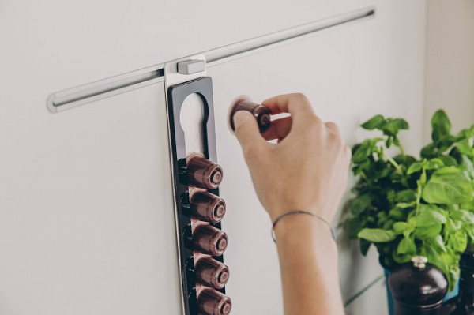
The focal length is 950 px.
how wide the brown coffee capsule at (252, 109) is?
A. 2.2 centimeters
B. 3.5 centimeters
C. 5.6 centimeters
B.
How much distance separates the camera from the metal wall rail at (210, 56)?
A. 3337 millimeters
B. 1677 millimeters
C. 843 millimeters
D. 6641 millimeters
C.
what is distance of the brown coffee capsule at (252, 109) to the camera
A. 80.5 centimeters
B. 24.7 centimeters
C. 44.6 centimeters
A.
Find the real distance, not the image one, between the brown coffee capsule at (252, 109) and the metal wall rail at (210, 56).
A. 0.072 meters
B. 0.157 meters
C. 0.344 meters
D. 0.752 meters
A.
